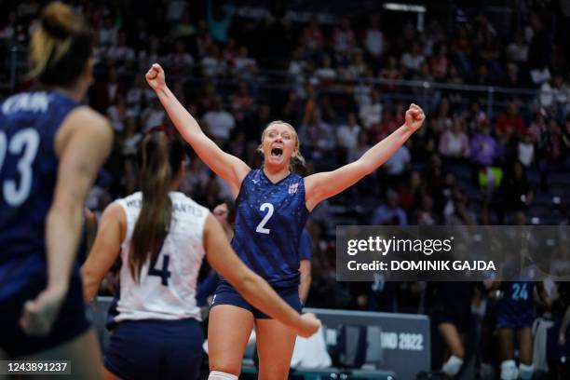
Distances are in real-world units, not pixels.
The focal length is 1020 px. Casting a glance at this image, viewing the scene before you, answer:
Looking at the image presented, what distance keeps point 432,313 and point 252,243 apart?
24.8 feet

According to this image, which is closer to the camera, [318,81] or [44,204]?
[44,204]

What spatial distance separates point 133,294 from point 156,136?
0.71 metres

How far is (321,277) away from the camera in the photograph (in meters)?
14.2

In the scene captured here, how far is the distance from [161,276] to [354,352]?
832 cm

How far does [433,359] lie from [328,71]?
6291 mm

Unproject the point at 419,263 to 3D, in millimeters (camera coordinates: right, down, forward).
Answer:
(1584, 860, 12000)

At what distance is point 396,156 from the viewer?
17.2 metres

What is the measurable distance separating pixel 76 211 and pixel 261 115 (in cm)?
1339

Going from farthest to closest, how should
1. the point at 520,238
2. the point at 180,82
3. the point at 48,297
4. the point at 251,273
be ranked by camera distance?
the point at 180,82, the point at 520,238, the point at 251,273, the point at 48,297

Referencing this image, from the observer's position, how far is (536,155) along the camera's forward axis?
17.9m

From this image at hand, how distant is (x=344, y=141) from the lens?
1700 cm

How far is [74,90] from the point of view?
3.79 m

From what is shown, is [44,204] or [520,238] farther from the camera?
[520,238]

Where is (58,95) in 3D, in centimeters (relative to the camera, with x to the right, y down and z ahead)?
(-83, -35, 374)

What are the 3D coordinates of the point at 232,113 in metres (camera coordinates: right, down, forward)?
(-0.89, -1.30, 17.27)

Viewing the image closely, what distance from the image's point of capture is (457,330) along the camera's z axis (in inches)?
541

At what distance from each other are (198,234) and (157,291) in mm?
326

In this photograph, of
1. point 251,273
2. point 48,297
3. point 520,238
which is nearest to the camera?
point 48,297

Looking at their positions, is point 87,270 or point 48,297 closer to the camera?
point 48,297

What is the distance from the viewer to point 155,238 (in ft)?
14.5

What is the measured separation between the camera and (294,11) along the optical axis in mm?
22172

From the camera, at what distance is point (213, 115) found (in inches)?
653
